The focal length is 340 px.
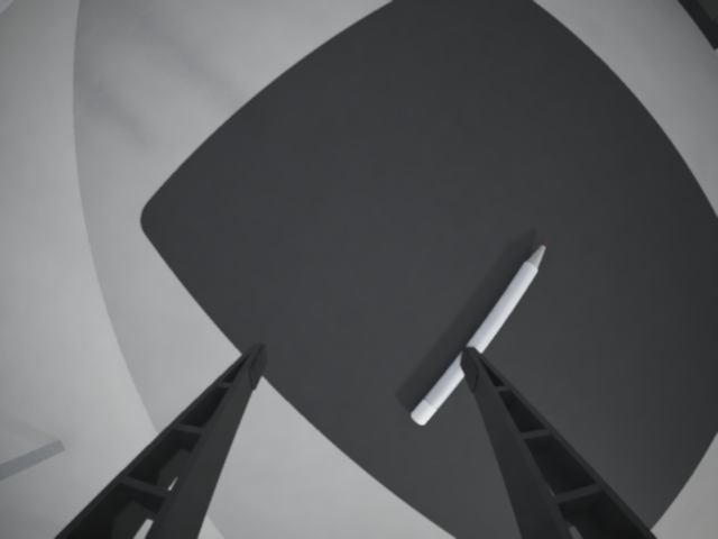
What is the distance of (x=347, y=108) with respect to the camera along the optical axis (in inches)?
8.32

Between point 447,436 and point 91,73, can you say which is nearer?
point 447,436

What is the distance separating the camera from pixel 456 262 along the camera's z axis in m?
0.203

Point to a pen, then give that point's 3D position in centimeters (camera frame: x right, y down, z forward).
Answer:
(480, 337), at (7.2, 4.0, 18.9)

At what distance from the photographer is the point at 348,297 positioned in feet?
0.658

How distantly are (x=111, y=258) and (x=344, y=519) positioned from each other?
249 millimetres

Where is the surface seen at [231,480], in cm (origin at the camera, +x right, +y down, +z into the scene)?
(-8.8, 14.5, 19.0)

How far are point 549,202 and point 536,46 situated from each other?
0.148 meters

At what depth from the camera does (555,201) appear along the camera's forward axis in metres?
0.206

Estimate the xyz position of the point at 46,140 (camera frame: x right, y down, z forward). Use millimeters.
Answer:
(-1714, -705, 1191)

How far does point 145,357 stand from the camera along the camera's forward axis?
19.7 cm

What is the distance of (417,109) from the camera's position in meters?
0.211

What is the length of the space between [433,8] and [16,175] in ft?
7.490

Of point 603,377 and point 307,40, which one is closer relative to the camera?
point 603,377

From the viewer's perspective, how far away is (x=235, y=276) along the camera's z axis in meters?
0.201

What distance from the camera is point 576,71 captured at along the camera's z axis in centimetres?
21.7

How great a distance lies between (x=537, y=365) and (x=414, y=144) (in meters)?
0.168
